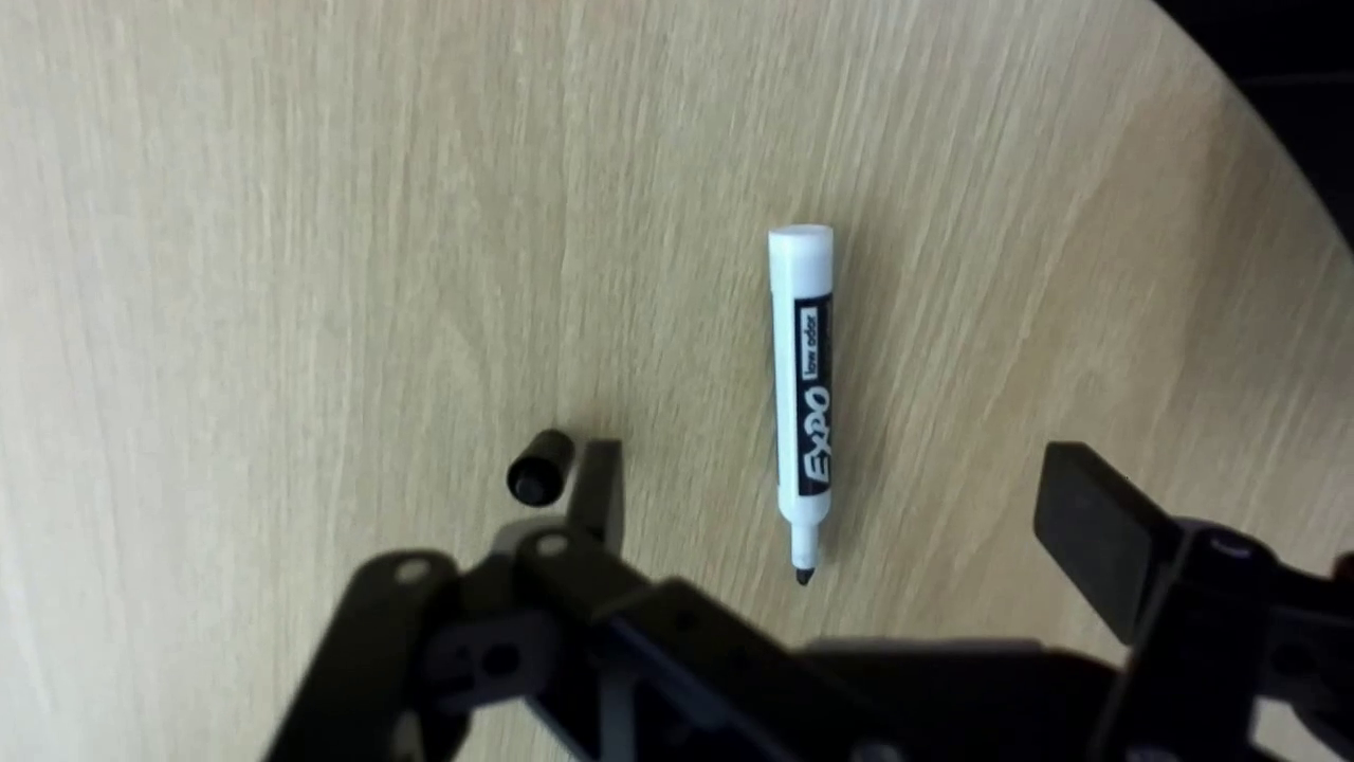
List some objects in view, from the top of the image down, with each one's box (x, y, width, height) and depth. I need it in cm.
1. white dry-erase marker: [769, 224, 65, 361]; 21.7 cm
2. black marker cap: [507, 430, 67, 77]; 24.0 cm

